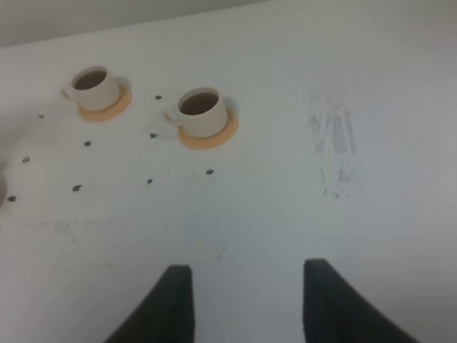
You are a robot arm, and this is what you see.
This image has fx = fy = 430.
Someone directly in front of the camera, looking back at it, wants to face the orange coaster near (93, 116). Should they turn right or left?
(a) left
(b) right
b
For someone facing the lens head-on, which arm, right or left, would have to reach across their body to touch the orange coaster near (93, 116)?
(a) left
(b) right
a
